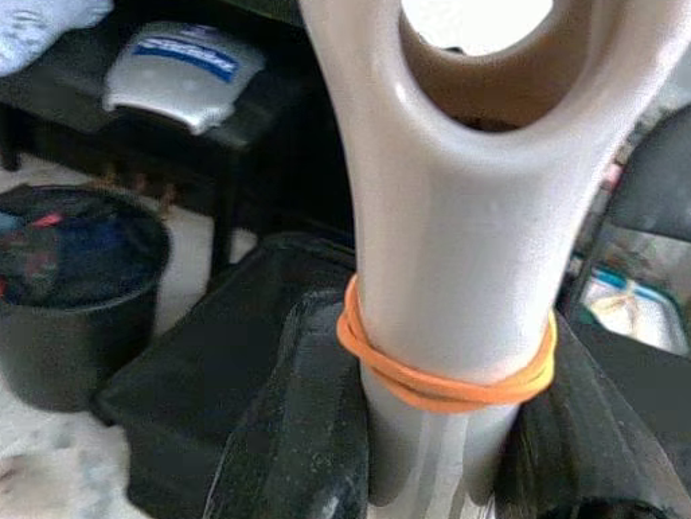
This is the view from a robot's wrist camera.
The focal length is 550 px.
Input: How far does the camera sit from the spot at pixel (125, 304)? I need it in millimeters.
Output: Around 810 millimeters.
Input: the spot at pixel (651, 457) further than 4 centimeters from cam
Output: Yep.
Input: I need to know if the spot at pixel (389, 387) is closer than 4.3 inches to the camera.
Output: Yep.
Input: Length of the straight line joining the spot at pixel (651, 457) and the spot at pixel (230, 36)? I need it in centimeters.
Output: Around 94.4 centimeters.
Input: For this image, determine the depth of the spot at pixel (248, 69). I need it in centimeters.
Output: Around 88.2 centimeters.
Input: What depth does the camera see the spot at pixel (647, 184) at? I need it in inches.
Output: Around 25.2 inches.
